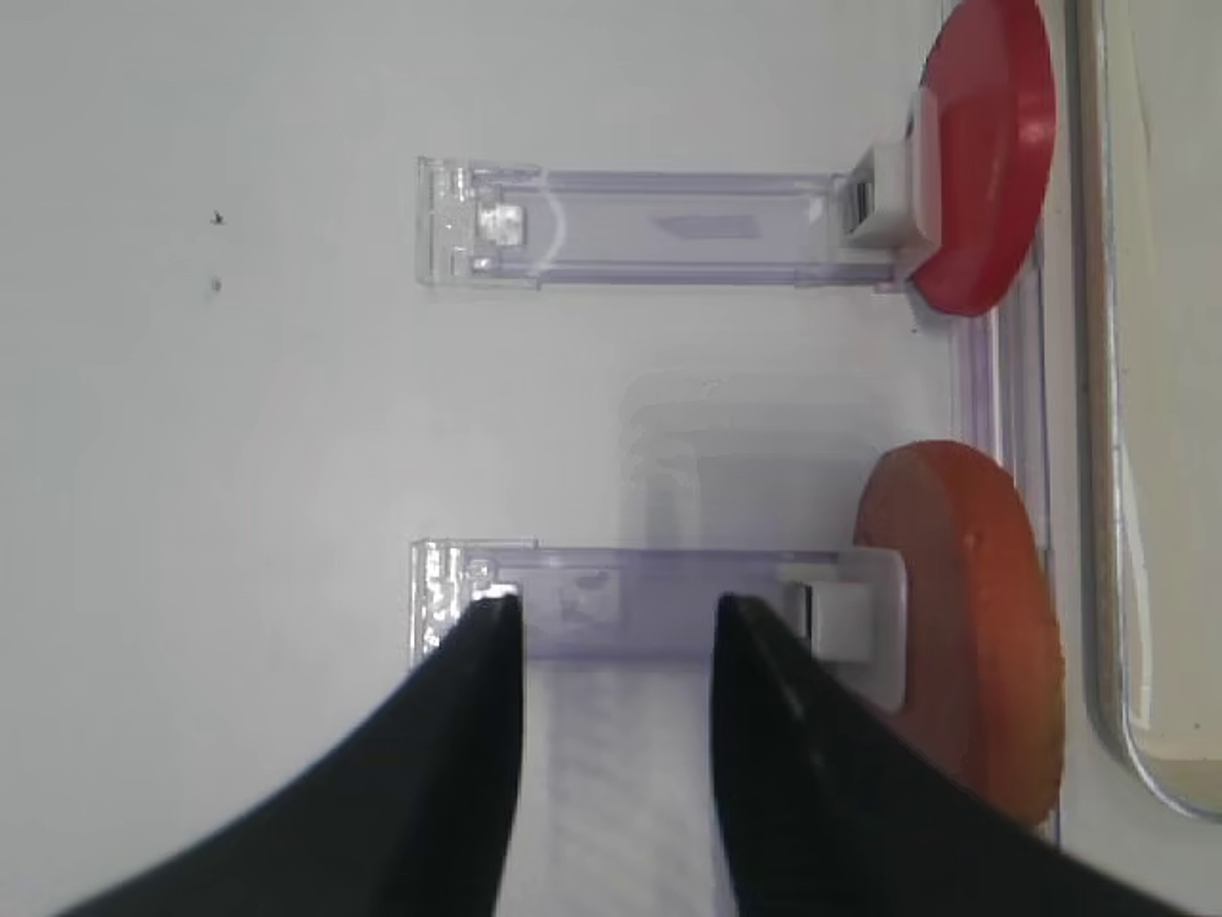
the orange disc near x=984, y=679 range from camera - 18.5 cm
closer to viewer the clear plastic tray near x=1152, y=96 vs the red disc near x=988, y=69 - The red disc
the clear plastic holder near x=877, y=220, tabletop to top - 4.5 cm
